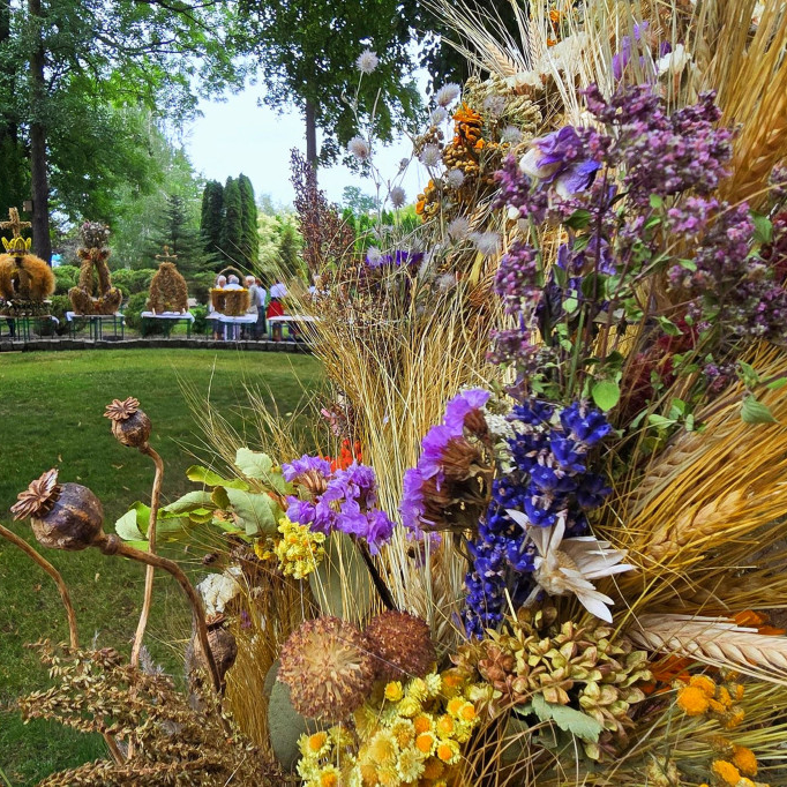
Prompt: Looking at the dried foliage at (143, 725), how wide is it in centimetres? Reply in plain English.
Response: To fit around the dried foliage at (143, 725), the fingers should spread 5.7 cm.

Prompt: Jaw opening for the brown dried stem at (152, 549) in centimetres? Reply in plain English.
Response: The width of the brown dried stem at (152, 549) is 0.4 cm.

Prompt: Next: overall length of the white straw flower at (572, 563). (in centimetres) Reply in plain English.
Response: The length of the white straw flower at (572, 563) is about 6.3 cm.

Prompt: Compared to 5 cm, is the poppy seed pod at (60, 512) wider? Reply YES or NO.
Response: NO

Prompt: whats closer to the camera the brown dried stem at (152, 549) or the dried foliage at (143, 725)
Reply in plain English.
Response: Of the brown dried stem at (152, 549) and the dried foliage at (143, 725), the shallower in depth is the dried foliage.

